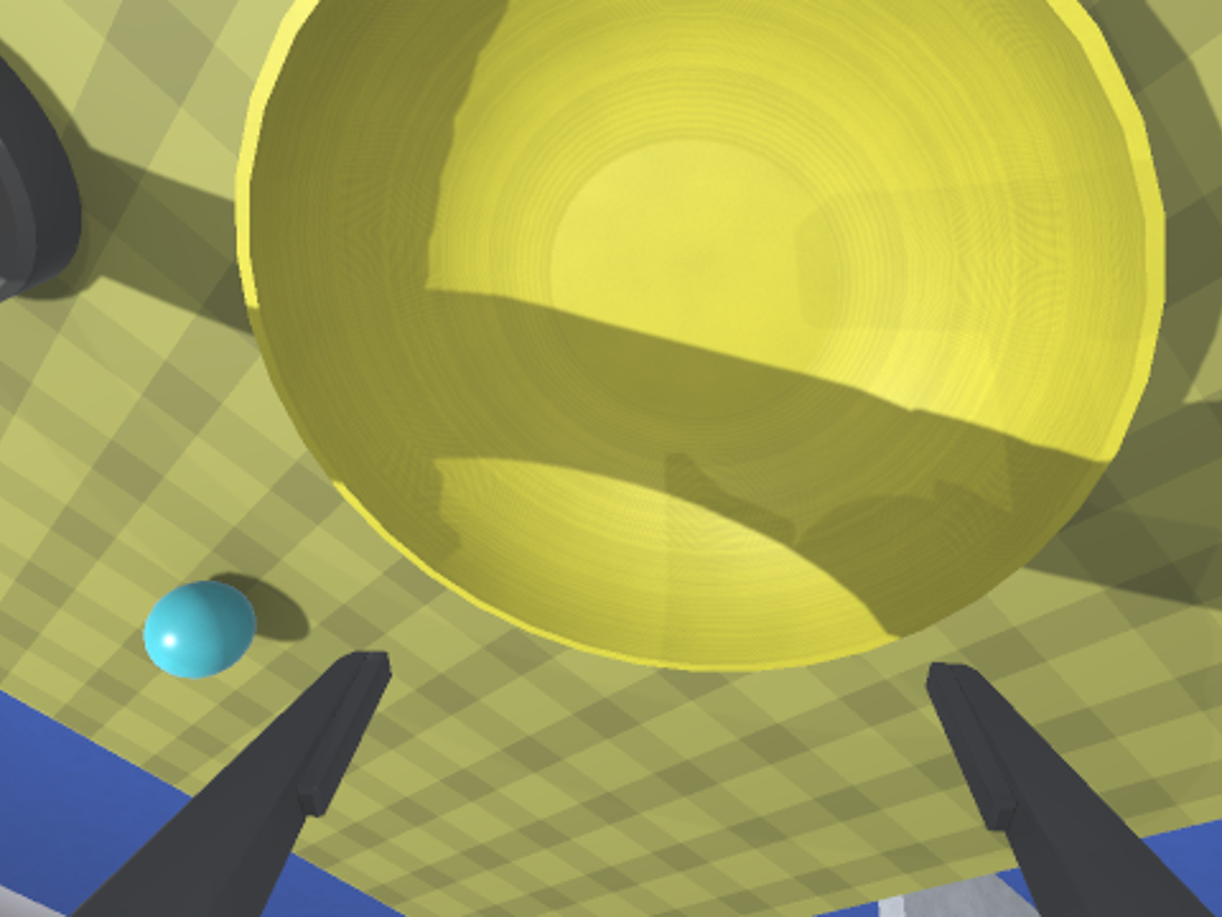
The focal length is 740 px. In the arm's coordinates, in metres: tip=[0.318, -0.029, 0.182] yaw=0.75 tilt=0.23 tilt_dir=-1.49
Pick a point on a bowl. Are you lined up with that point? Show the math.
Bowl: pixel (703, 301)
Spot straight below the gripper: (736, 274)
Gap right in the picture ≈ -0.008 m
Gap up in the picture ≈ -0.009 m
Picture right, in the arm's axes = (cos(yaw), sin(yaw)) = (cos(0.75), sin(0.75)) = (0.732, 0.682)
Picture up, in the arm's axes = (-sin(yaw), cos(yaw)) = (-0.682, 0.732)
Move = gap right × picture right + gap up × picture up = -0.008 × (0.732, 0.682) + (-0.009) × (-0.682, 0.732) = (0.000, -0.012) m
Goal = tip + move = (0.318, -0.029) + (0.000, -0.012) = (0.318, -0.041) m
Distance to move = √(0.000² + (-0.012)²) = 0.012 m
Lined up (within 0.02 m)? 0.012 < 0.02, so yes
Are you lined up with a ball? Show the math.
Ball: pixel (199, 630)
Spot straight below the gripper: (736, 274)
Gap right in the picture ≈ -0.201 m
Gap up in the picture ≈ -0.152 m
Picture right, in the arm's axes = (cos(yaw), sin(yaw)) = (cos(0.75), sin(0.75)) = (0.732, 0.682)
Picture up, in the arm's axes = (-sin(yaw), cos(yaw)) = (-0.682, 0.732)
Move = gap right × picture right + gap up × picture up = -0.201 × (0.732, 0.682) + (-0.152) × (-0.682, 0.732) = (-0.043, -0.248) m
Goal = tip + move = (0.318, -0.029) + (-0.043, -0.248) = (0.275, -0.277) m
Distance to move = √((-0.043)² + (-0.248)²) = 0.252 m
Lined up (within 0.02 m)? 0.252 ≥ 0.02, so no
